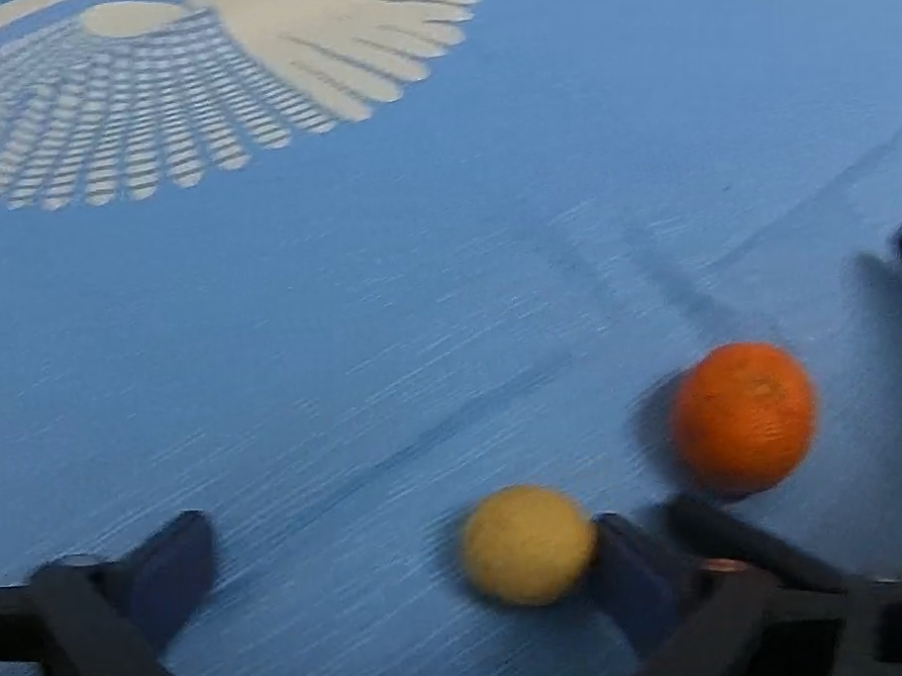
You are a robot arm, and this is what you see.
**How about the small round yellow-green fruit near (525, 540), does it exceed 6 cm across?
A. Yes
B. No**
B

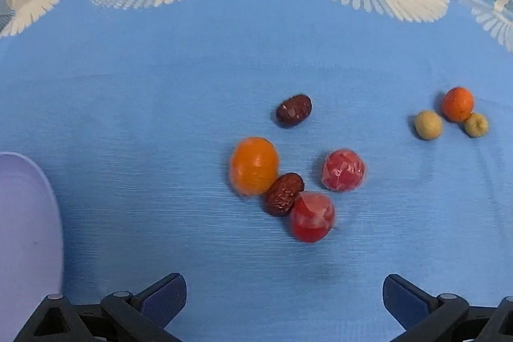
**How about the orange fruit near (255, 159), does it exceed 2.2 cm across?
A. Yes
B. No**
A

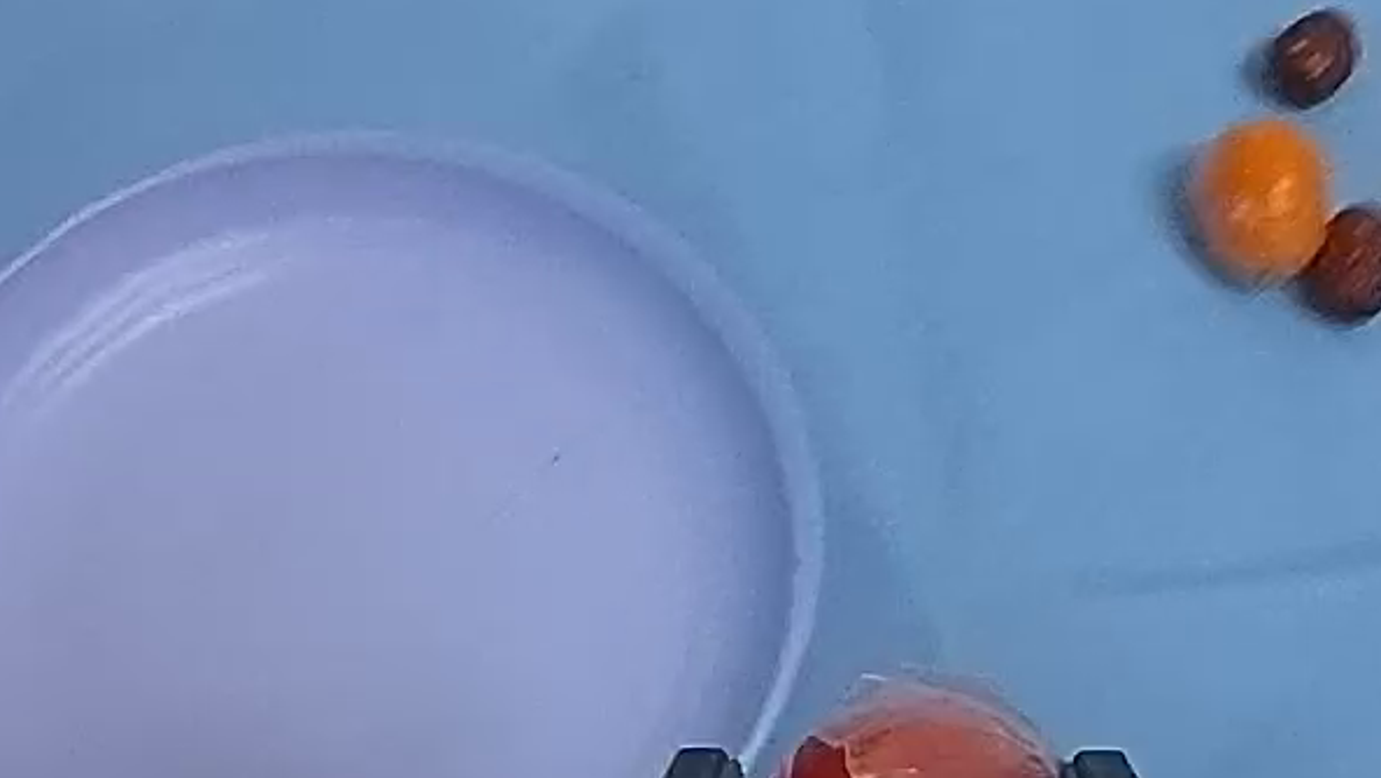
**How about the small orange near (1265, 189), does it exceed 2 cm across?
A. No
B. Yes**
B

